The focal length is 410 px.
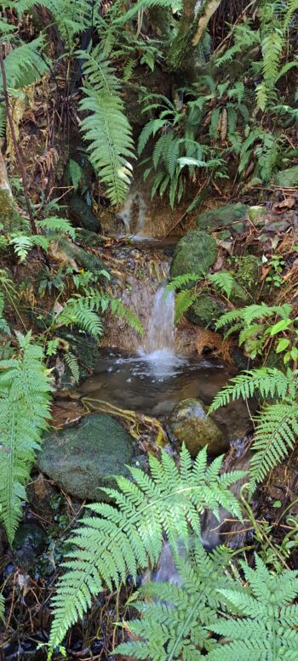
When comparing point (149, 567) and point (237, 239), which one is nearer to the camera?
point (149, 567)

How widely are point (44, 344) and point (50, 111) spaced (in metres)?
3.22

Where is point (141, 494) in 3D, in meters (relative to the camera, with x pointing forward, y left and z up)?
(1.92, 0.03, -0.77)

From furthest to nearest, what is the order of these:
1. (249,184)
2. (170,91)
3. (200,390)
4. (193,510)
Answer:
(170,91), (249,184), (200,390), (193,510)

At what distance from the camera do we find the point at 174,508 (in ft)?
6.16

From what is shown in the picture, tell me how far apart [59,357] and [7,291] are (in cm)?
72

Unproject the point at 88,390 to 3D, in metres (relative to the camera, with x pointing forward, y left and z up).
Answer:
(3.70, 0.55, -0.55)

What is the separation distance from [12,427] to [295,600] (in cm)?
173

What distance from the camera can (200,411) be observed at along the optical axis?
3135 millimetres

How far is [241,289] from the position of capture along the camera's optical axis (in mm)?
3750

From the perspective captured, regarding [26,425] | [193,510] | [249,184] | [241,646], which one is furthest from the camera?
[249,184]

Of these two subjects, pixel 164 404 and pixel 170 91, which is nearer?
pixel 164 404

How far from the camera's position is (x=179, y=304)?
3.88 meters

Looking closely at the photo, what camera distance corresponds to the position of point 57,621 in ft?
5.03

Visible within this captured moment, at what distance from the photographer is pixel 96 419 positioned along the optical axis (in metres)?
3.09

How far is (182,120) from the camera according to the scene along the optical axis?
5492 mm

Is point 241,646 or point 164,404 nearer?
point 241,646

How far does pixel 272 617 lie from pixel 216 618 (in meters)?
0.31

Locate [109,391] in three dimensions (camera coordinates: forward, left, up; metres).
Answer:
(3.75, 0.36, -0.56)

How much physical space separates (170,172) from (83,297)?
261 centimetres

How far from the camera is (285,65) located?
4.77 meters

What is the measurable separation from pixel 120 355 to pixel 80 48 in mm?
4032

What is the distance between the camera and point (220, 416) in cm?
343
